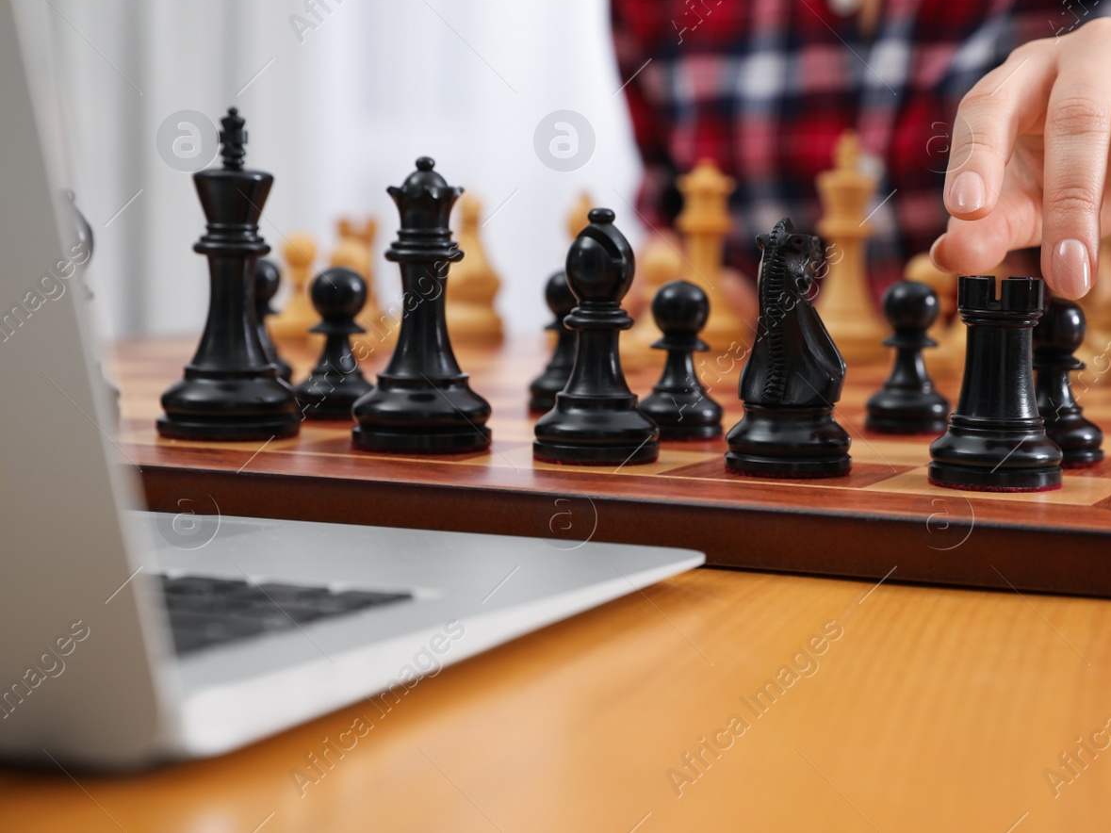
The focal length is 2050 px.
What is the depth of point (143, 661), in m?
0.346
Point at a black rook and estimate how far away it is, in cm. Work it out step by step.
Location: (997, 396)
Edge pixels: (995, 490), (1003, 279)
Apparent size = sqrt((1003 - 995)^2 + (490 - 279)^2) = 211 px
Actual size: about 5.4 cm
Distance from the camera = focal length * actual size / apparent size = 2050 * 5.4 / 211 = 52.5 cm
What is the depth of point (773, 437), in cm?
52.5
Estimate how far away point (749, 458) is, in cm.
52.9
